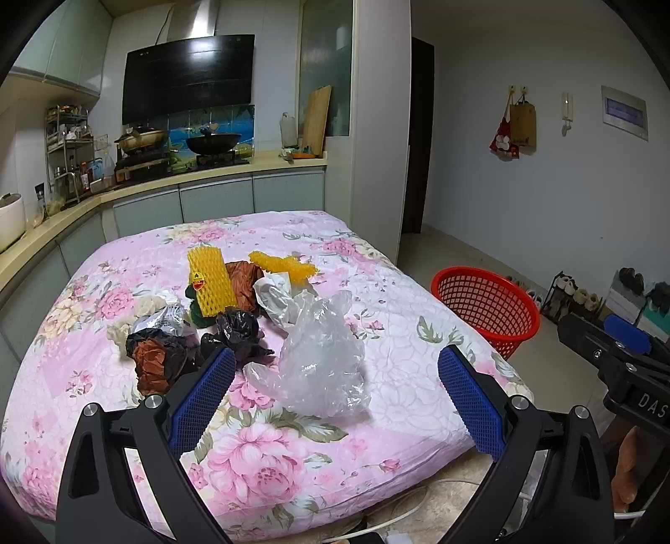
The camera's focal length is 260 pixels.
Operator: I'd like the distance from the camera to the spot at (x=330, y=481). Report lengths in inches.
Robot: Maybe 5.6 inches.
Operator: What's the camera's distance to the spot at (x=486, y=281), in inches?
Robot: 17.8 inches or so.
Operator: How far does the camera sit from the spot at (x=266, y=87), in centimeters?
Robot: Its depth is about 134.0 centimeters.
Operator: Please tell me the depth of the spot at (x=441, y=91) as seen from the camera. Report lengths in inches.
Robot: Somewhere near 71.2 inches.
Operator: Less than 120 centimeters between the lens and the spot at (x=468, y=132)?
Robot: no
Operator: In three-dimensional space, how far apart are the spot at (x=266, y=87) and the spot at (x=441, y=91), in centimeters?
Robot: Looks like 160.4 centimeters.
